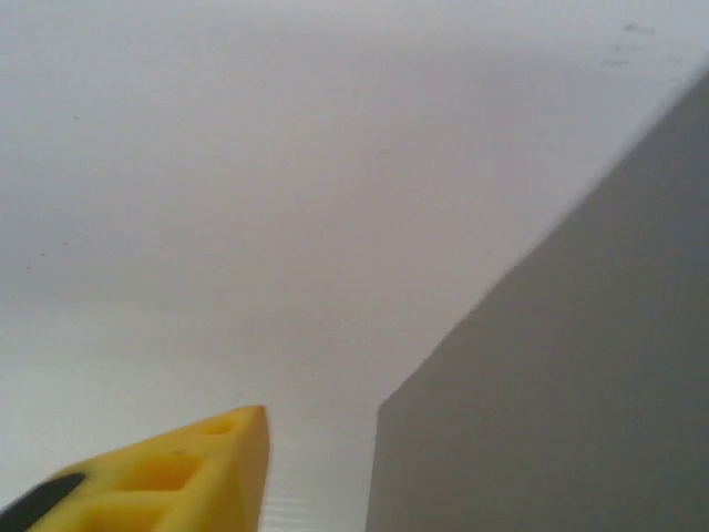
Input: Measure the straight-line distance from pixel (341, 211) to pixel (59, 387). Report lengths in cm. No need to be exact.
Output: 15 centimeters
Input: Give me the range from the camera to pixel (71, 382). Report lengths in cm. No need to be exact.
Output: 19 centimeters
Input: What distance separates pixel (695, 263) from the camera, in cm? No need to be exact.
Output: 24 centimeters
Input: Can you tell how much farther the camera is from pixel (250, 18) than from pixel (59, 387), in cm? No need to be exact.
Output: 5 centimeters
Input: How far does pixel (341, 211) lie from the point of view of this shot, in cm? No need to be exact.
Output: 22 centimeters
